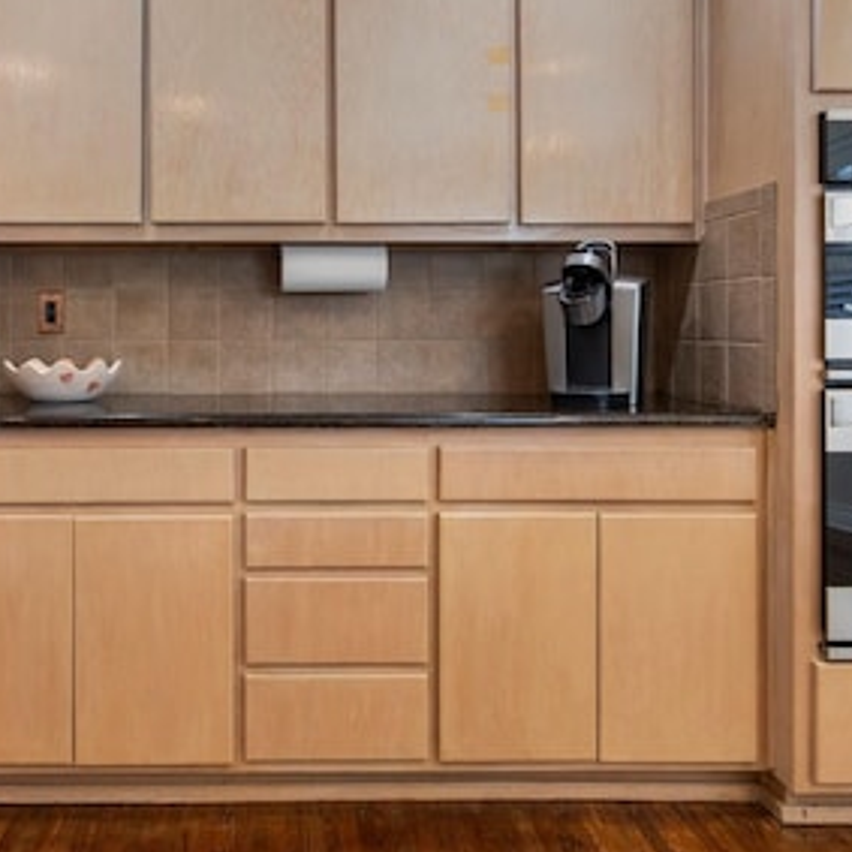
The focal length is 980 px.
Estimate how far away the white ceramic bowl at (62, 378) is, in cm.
252.5
